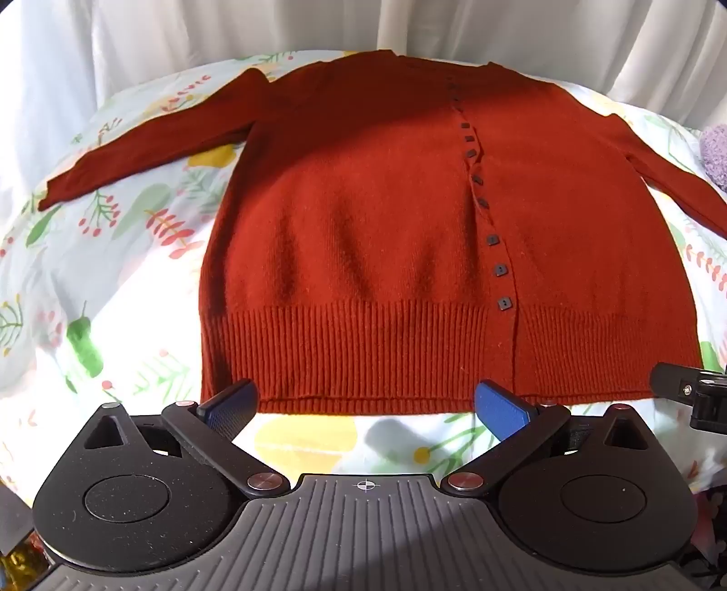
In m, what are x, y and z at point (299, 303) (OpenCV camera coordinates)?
(-0.047, 0.001, 0.234)

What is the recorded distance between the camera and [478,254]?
0.249 meters

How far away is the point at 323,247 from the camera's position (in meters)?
0.256

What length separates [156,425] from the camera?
0.080 m

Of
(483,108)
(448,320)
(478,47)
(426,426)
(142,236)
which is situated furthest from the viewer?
(478,47)

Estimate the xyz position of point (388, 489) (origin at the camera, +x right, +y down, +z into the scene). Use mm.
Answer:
(4, 37, 60)

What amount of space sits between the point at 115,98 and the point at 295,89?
0.444 metres

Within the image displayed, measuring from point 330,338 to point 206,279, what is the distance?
0.109 metres

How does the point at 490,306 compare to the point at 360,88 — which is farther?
the point at 360,88

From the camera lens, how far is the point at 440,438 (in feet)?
0.626

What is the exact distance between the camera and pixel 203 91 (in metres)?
0.406

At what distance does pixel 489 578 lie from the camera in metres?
0.036

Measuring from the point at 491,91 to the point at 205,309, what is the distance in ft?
1.468

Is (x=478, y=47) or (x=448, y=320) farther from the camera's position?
(x=478, y=47)

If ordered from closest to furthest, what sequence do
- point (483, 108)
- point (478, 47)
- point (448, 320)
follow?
point (448, 320)
point (483, 108)
point (478, 47)

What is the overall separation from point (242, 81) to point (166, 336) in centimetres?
38.4

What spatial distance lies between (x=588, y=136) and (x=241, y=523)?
0.511 meters

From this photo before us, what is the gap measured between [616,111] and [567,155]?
0.863 feet

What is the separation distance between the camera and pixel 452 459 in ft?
0.603

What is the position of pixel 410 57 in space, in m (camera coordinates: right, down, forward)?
(0.067, -0.380, 0.427)

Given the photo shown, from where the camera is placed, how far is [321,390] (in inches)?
8.05

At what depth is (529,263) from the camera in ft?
0.798

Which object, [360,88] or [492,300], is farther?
[360,88]
